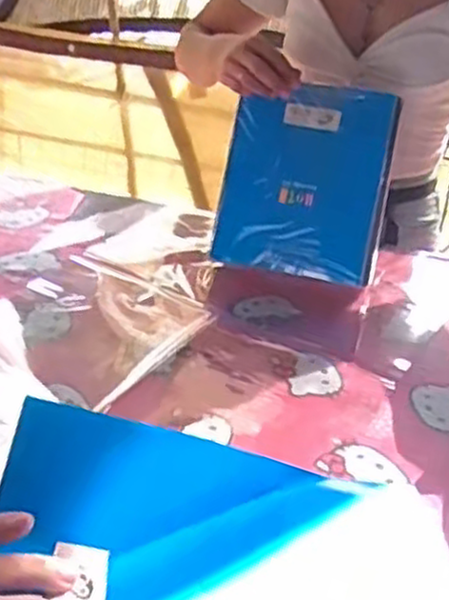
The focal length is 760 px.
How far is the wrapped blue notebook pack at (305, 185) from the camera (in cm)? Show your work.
Edge pixels: (324, 85), (291, 276)
Actual size ≈ 25.3 cm
Apparent size = sqrt((324 - 291)^2 + (276 - 85)^2) = 194 px
Distance = focal length * actual size / apparent size = 760 * 25.3 / 194 = 99.1 cm
